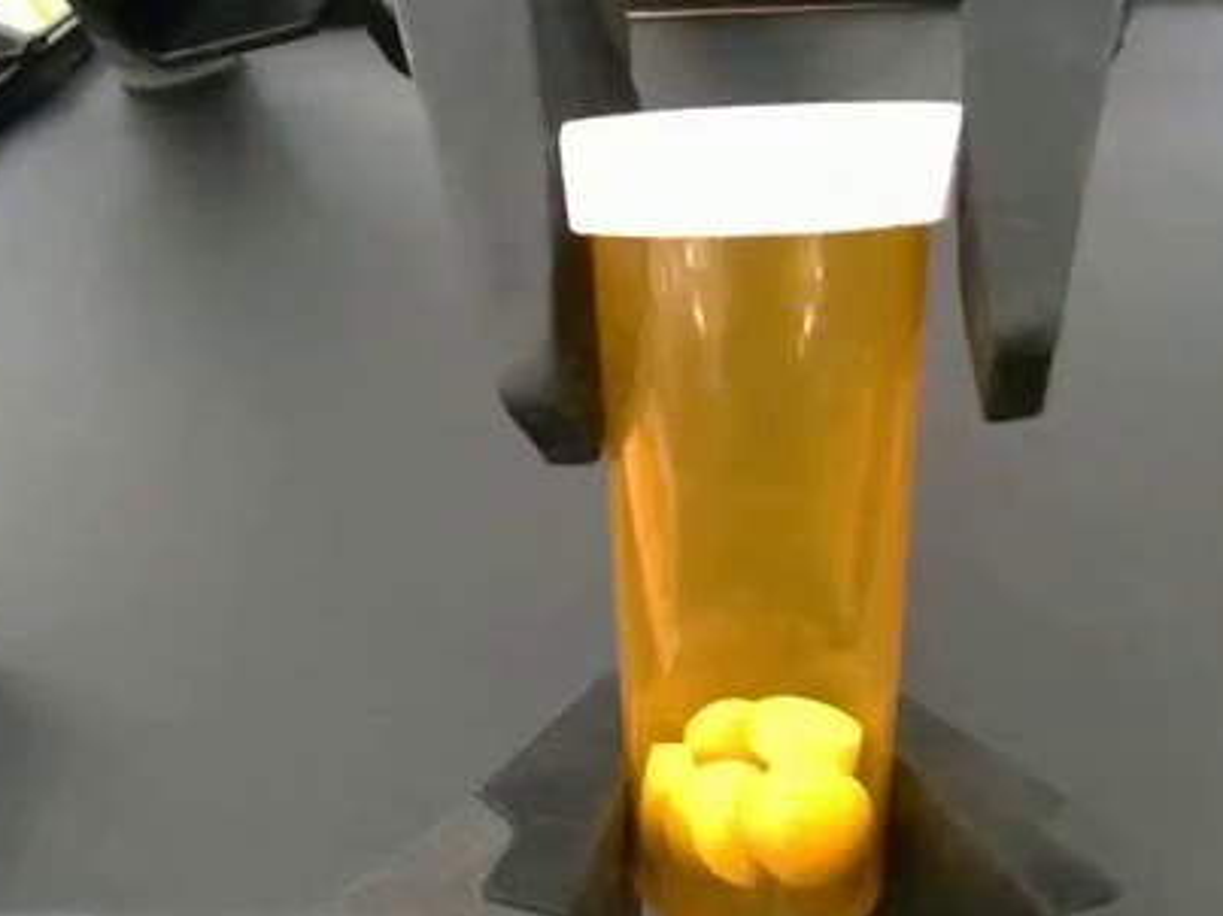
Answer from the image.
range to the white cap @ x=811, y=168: 0.061 metres
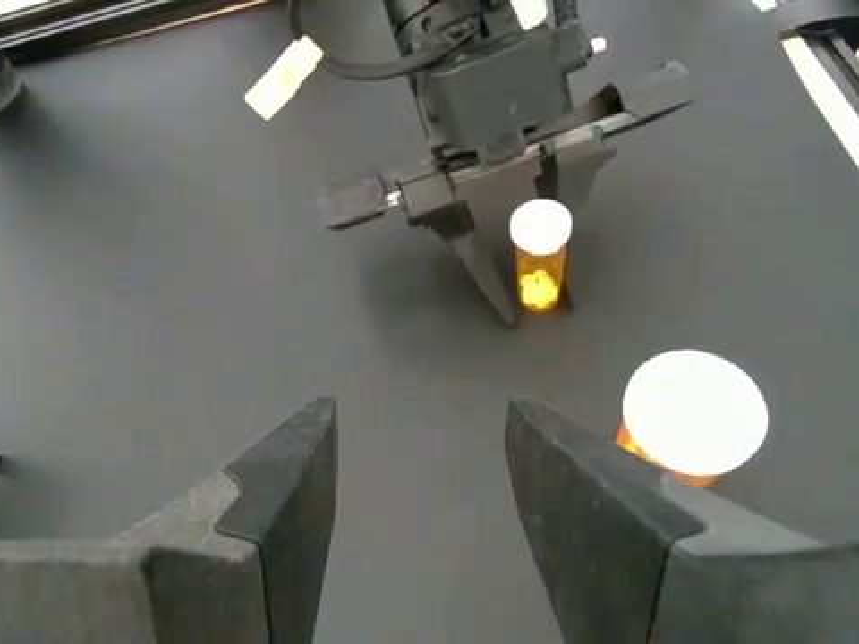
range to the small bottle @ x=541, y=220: 0.267 metres
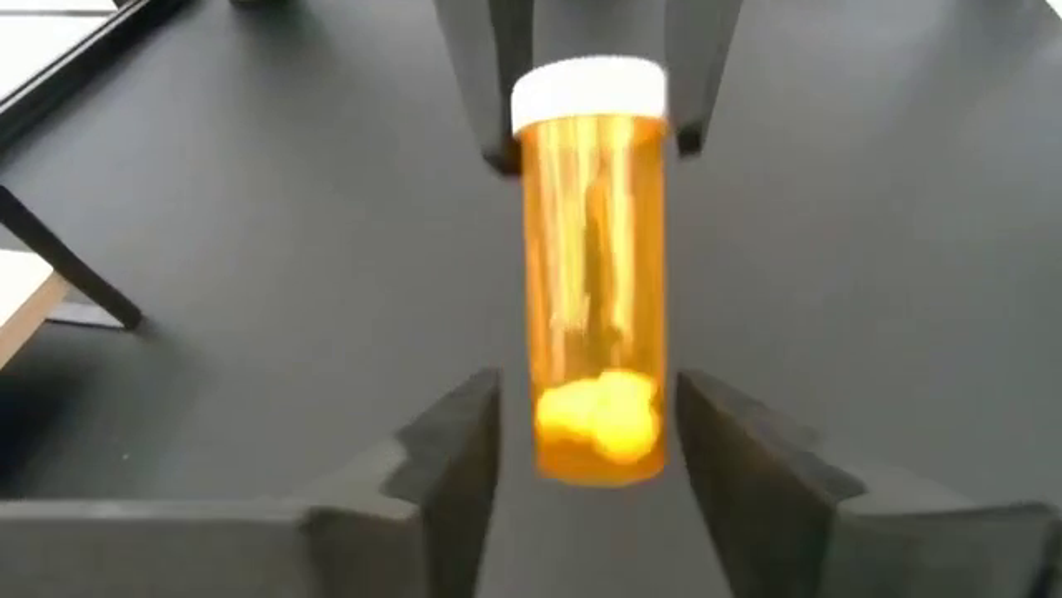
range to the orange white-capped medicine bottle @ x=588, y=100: 0.080 metres
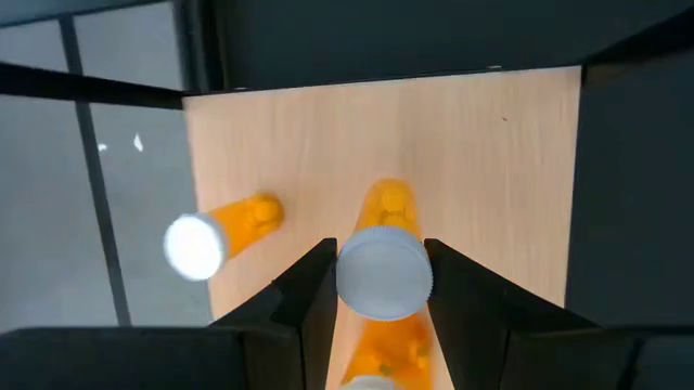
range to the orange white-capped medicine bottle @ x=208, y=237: 0.133 metres
